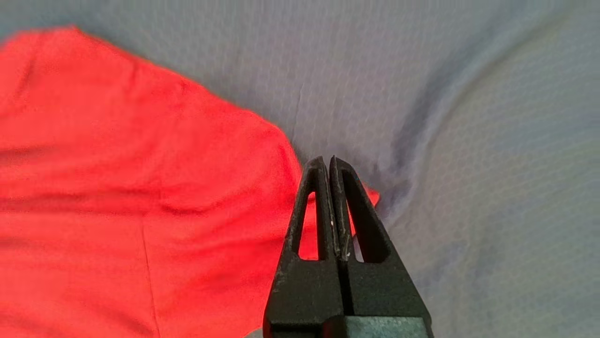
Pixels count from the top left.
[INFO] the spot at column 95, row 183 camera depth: 183 millimeters
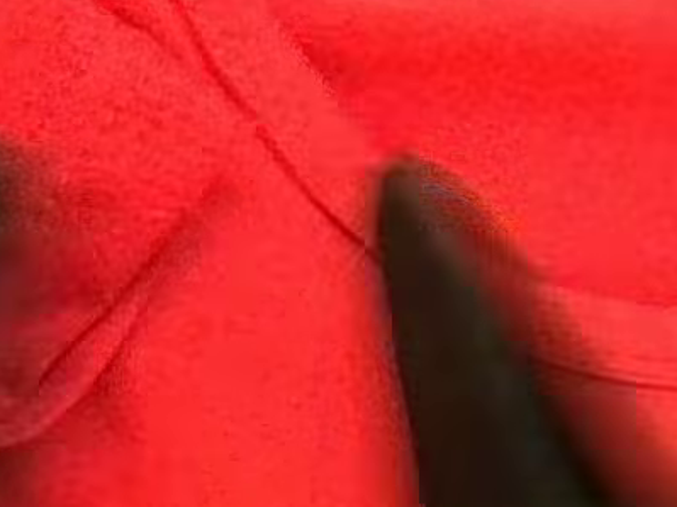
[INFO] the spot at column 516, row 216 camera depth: 163 millimeters
